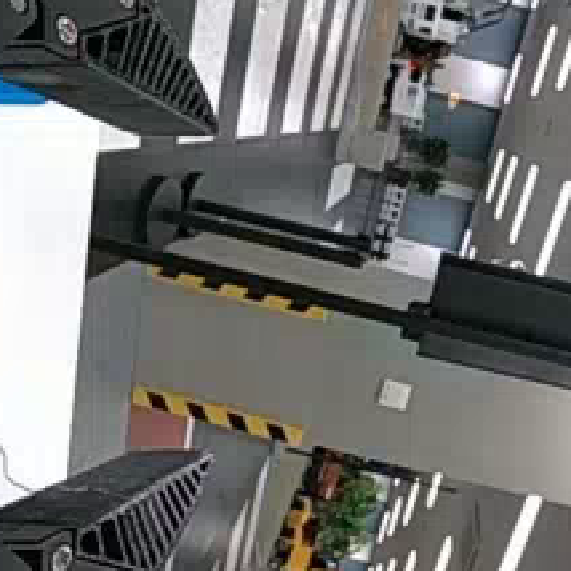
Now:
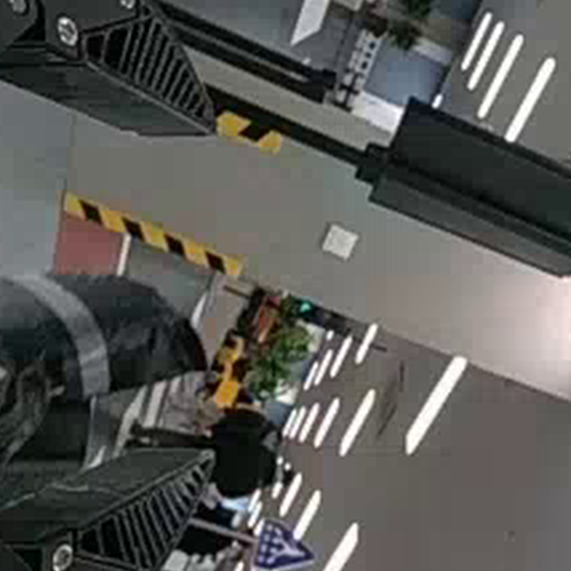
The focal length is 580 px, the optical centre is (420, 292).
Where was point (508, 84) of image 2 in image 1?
[532, 209]
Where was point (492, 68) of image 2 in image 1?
[514, 197]
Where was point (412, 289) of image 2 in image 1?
[472, 431]
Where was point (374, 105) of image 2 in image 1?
[409, 248]
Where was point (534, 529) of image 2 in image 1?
out of view
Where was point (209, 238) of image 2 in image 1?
[269, 410]
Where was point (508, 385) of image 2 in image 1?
out of view
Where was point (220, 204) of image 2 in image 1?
[275, 375]
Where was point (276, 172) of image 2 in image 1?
[325, 337]
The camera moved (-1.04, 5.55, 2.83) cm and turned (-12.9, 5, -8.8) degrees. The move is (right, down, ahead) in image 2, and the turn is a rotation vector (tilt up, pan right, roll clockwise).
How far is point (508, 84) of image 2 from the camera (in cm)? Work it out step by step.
In image 1: (532, 209)
Lens distortion: small
Without the rotation = (532, 209) rotated by (12.9, -5, 8.8) degrees = (507, 87)
Parallax in y = 87 - 84 = 3 px, too small to triangulate
Depth: about 739.4 cm
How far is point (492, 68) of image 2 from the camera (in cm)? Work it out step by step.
In image 1: (514, 197)
Lens distortion: small
Without the rotation = (514, 197) rotated by (12.9, -5, 8.8) degrees = (491, 71)
Parallax in y = 71 - 68 = 3 px, too small to triangulate
Depth: about 855.4 cm
